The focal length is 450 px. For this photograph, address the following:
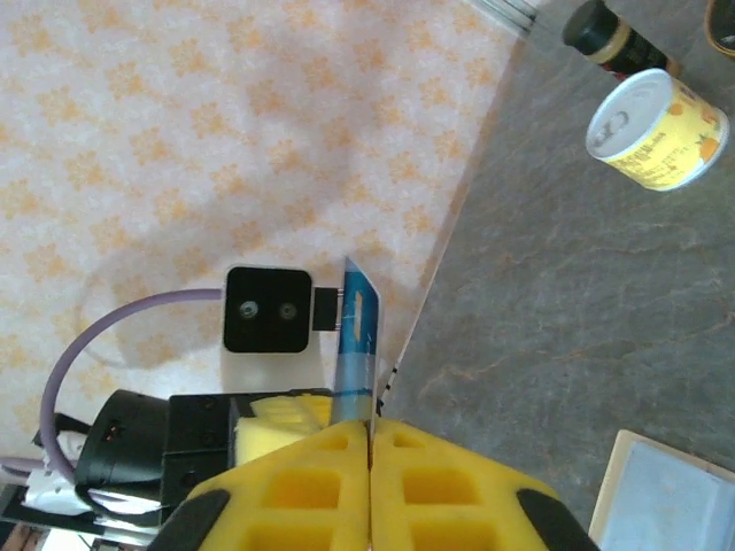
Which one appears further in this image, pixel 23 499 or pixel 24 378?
pixel 24 378

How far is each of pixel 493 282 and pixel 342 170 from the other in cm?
32.8

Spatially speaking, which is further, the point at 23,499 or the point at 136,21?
the point at 136,21

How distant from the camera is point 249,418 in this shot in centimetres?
15.0

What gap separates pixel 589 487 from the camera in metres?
0.327

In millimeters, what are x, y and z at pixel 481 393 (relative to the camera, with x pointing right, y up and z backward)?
(119, -132, -487)

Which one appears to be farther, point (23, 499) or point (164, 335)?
point (164, 335)

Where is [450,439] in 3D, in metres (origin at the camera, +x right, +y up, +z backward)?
(0.089, -0.189, -0.505)

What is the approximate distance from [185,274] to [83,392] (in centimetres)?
22.1

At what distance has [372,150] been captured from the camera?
74.9 cm

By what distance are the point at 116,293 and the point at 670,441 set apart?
2.240ft

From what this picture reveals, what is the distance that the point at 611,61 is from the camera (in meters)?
0.394

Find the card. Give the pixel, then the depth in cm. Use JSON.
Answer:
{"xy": [358, 333], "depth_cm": 9.9}

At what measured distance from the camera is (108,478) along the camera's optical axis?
0.235 meters

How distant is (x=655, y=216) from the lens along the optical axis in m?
0.366

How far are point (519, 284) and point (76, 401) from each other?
63.8cm

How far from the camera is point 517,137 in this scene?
63.2 centimetres

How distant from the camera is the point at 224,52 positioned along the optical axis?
67.0 centimetres
